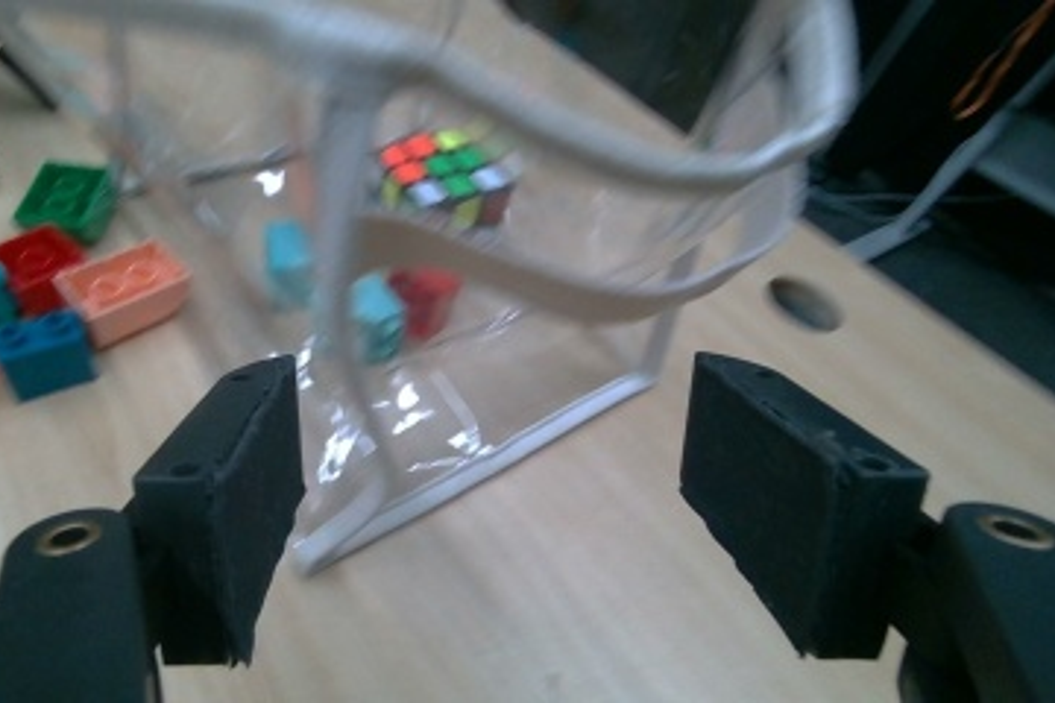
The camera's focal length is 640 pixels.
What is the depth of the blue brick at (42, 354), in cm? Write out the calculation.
Actual size ≈ 3.0 cm
Edges: (32, 320), (53, 391)
Size in the image = sqrt((53 - 32)^2 + (391 - 320)^2) = 74 px
Distance = focal length * actual size / size in the image = 640 * 3.0 / 74 = 25.9 cm
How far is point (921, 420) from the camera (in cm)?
35.7
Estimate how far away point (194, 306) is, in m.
0.310
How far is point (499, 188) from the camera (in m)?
0.324
